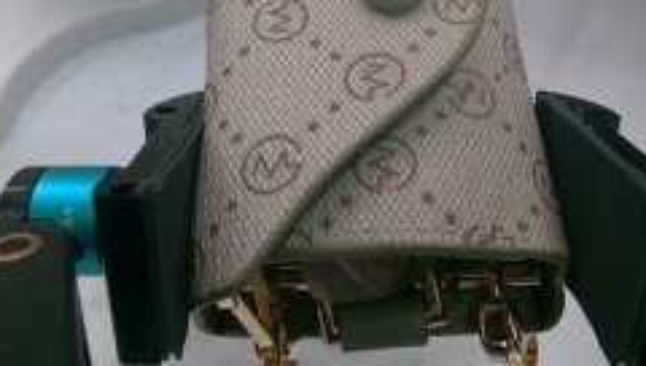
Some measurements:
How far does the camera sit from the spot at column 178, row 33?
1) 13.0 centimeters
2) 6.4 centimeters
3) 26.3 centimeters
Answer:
3)
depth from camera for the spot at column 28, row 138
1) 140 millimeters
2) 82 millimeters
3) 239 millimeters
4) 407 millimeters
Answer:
3)
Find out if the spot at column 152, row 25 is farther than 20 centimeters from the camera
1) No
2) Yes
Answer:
2)
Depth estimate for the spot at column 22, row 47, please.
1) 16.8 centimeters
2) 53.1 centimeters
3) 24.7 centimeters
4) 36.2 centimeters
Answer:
3)
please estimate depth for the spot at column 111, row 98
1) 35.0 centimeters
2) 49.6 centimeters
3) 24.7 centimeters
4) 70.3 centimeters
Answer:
3)
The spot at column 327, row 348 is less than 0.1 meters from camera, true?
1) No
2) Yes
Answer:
1)
